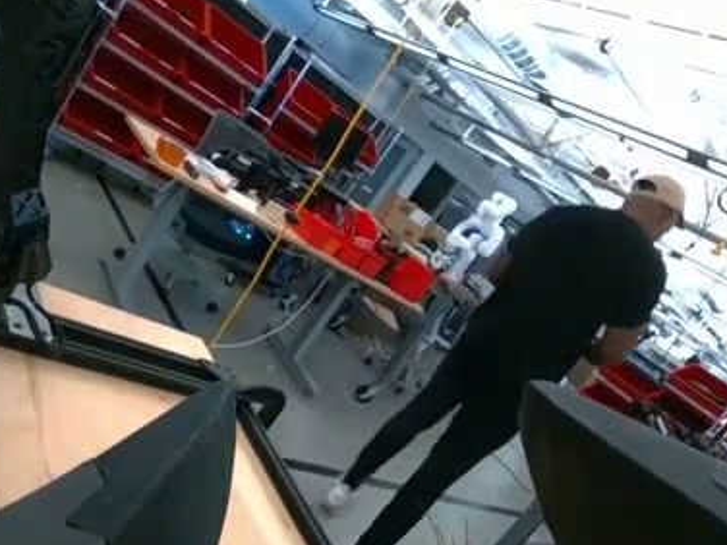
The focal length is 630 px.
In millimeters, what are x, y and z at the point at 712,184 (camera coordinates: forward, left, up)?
(4218, -2239, 562)

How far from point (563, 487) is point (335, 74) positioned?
479.6cm

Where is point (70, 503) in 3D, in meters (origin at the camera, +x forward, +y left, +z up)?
(0.060, 0.030, -0.023)

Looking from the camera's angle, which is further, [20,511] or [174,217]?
[174,217]

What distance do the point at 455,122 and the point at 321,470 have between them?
10.967 feet

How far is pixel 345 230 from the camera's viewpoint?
3.001 metres

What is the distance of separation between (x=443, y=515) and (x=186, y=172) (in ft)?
6.526

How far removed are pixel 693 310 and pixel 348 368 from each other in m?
2.370

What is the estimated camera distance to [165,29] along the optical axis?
374.0cm

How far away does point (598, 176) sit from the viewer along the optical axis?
16.351ft

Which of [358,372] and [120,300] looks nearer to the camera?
[120,300]

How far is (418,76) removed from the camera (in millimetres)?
5058

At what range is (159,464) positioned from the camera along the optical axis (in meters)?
0.070

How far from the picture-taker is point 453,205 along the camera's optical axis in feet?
16.985

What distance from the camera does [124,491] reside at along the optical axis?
64mm

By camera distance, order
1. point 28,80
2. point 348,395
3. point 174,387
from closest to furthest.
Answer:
point 28,80, point 174,387, point 348,395

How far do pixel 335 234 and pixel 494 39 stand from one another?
106.53 inches

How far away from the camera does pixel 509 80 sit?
487.2cm

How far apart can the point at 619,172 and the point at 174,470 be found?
17.238 feet

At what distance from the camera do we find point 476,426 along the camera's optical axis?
210.5cm

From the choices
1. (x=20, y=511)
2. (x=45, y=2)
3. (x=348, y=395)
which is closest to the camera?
(x=20, y=511)

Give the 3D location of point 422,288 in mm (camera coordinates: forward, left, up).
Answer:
(3268, -297, -88)

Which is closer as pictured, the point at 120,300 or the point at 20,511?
the point at 20,511
